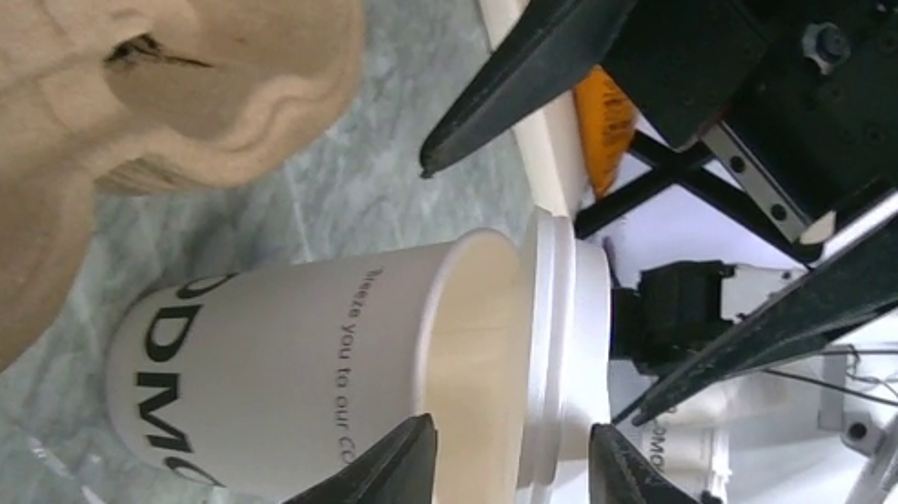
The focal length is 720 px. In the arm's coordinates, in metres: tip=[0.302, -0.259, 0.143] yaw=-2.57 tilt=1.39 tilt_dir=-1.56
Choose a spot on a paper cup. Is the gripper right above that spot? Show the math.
Paper cup: pixel (252, 383)
Where the gripper would land: (510, 436)
Offset right in the picture ~ 0.009 m, ignoring height (the point only appears left of the landing spot because of the viewpoint)
Offset up in the picture ~ 0.013 m
Picture right, in the arm's axes = (cos(yaw), sin(yaw)) = (cos(-2.57), sin(-2.57)) = (-0.841, -0.541)
Picture up, in the arm's axes = (-sin(yaw), cos(yaw)) = (0.541, -0.841)
Move = offset right * picture right + offset up * picture up = 0.009 * (-0.841, -0.541) + 0.013 * (0.541, -0.841) = (-0.001, -0.016) m
Goal = tip + move = (0.302, -0.259) + (-0.001, -0.016) = (0.301, -0.275) m
Distance to move = sqrt((-0.001)**2 + (-0.016)**2) = 0.016 m
Lined up (within 0.02 m)? 0.016 < 0.02, so yes
